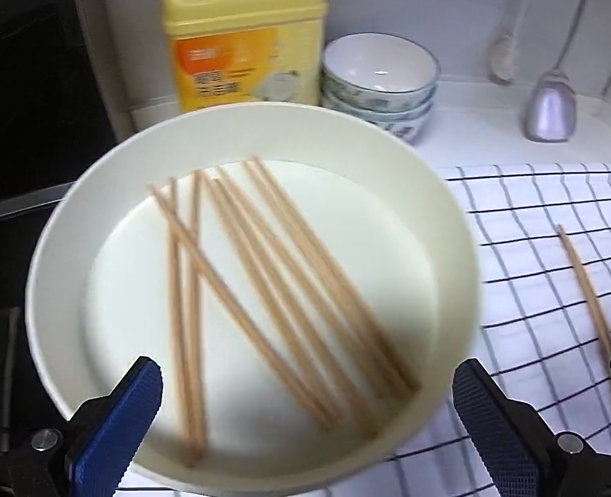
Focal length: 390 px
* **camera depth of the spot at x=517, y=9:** 37 cm
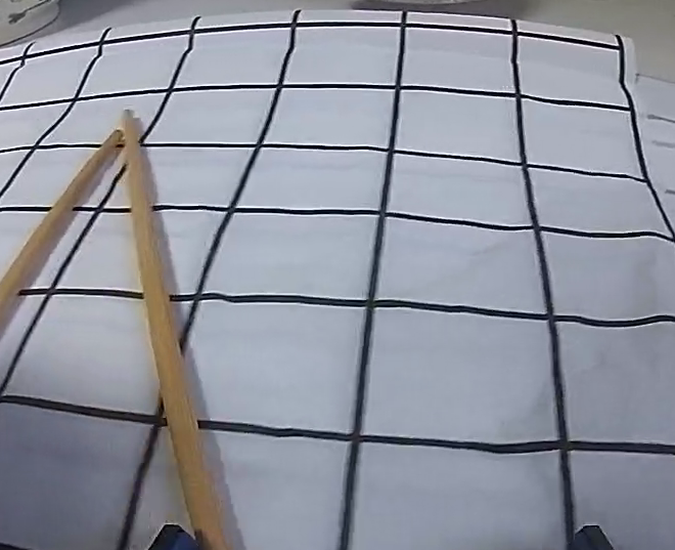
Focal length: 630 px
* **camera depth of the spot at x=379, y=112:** 24 cm
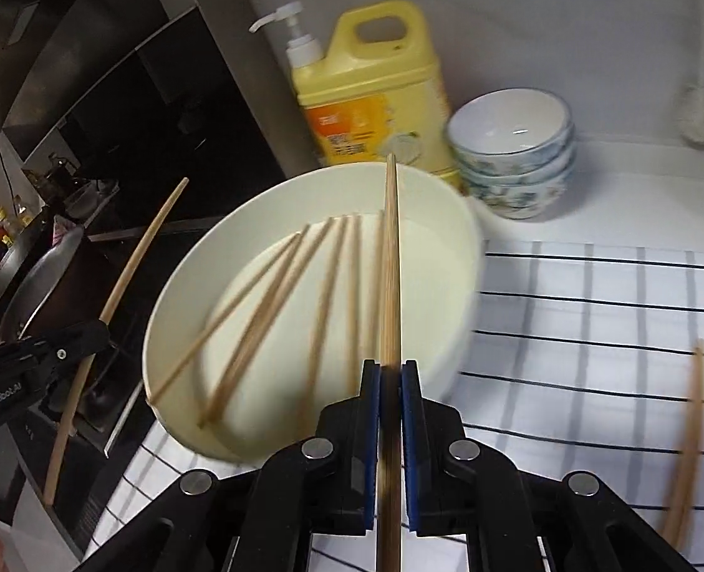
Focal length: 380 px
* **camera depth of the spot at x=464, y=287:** 29 cm
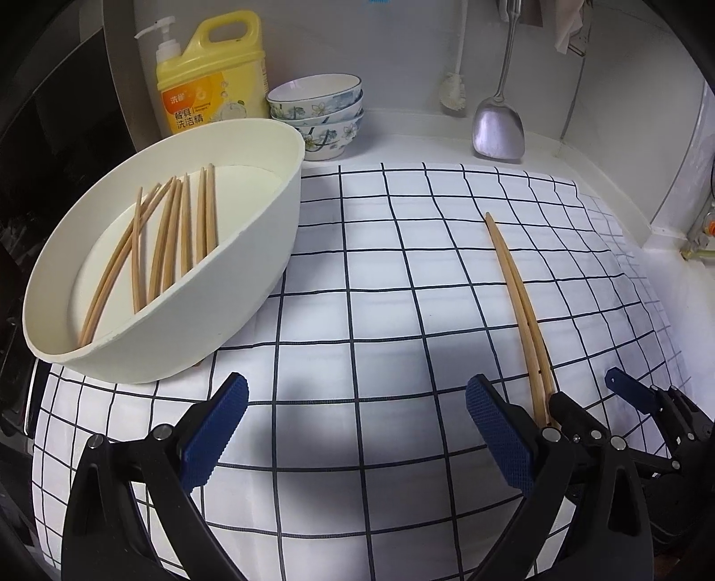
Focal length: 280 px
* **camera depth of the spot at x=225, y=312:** 14 cm
